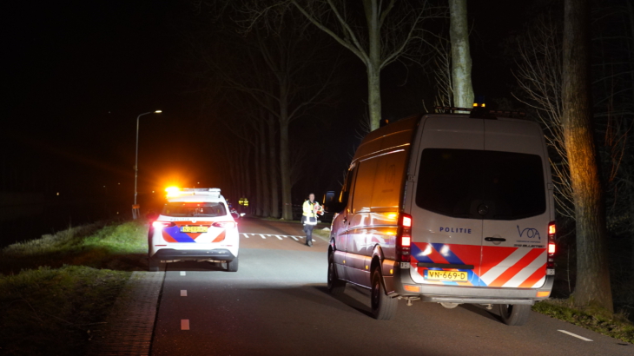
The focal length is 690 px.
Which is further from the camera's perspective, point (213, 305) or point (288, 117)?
point (288, 117)

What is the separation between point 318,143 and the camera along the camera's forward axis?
58815 mm

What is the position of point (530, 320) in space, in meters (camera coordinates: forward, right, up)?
(9.91, 3.07, -2.06)

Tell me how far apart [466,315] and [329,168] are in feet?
213

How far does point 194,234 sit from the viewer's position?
45.9ft

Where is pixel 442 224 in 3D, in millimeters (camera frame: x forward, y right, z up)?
(8496, 1551, -574)

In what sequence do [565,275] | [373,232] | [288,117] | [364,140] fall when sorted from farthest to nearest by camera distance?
[288,117], [565,275], [364,140], [373,232]

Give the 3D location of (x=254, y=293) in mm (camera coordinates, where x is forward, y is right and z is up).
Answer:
(11606, -1049, -1959)

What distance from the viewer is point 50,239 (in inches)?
1126

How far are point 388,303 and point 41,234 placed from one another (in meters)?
31.1

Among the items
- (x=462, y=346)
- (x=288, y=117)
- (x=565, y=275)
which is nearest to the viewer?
(x=462, y=346)

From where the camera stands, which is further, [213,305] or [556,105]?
[556,105]

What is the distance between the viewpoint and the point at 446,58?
17573mm

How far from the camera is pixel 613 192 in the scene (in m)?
20.2

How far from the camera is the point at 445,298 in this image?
8.55 meters

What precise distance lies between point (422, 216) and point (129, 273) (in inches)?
305

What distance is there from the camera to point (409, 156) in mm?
8573

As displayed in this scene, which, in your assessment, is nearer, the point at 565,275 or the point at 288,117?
the point at 565,275

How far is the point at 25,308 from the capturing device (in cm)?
940

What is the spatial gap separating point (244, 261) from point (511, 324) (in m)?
8.81

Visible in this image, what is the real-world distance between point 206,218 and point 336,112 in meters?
33.1

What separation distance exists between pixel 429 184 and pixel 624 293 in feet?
58.2

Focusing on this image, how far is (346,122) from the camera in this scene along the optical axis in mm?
56196
